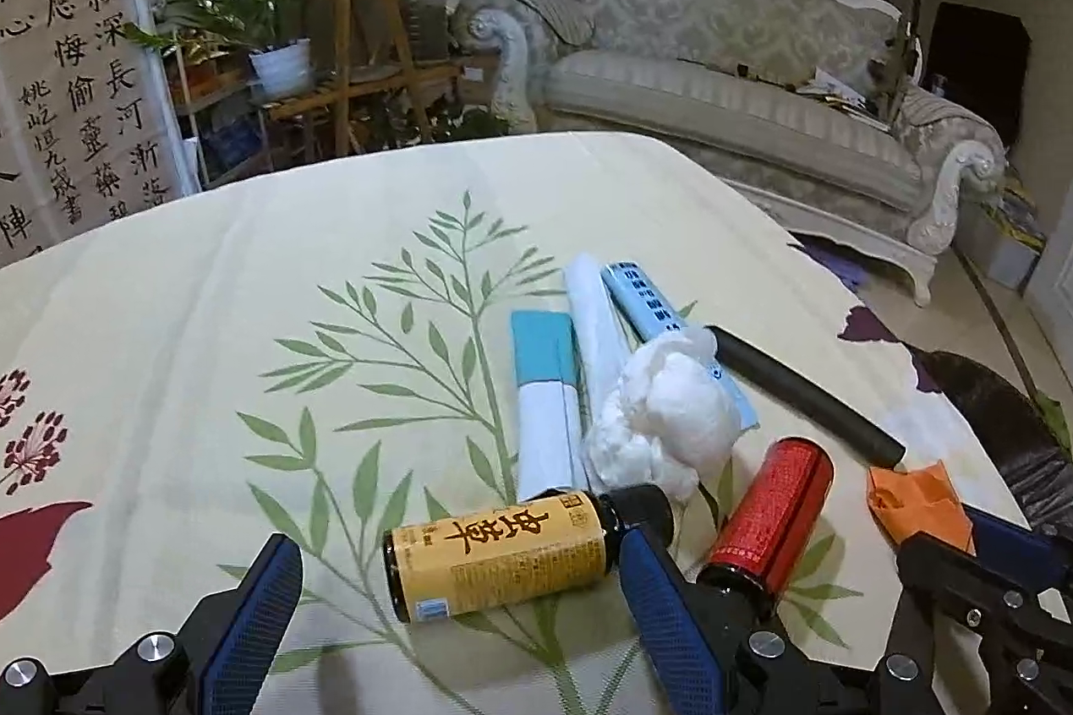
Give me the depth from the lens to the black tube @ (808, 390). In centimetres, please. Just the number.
15.9

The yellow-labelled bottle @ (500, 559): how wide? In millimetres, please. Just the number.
22

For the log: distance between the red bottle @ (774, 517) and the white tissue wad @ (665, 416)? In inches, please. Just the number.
1.6

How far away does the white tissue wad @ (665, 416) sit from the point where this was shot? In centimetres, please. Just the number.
12.7

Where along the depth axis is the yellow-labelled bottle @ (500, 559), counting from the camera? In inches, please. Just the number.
4.5

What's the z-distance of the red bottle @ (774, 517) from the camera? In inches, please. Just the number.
4.5

